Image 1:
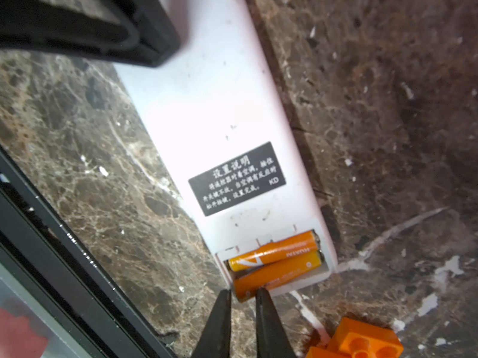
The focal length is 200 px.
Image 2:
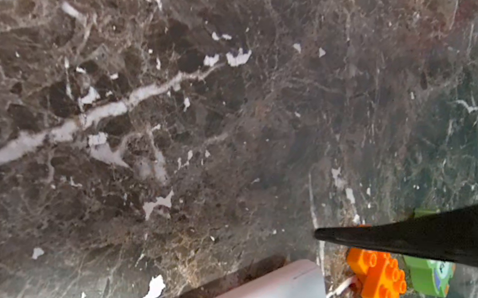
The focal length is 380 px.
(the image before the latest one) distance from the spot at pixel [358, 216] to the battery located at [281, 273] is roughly 4.7cm
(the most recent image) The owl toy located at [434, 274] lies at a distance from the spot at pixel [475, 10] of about 32.1cm.
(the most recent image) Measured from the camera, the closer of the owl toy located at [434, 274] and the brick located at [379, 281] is the brick.
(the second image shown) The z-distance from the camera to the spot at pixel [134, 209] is 16.7cm.
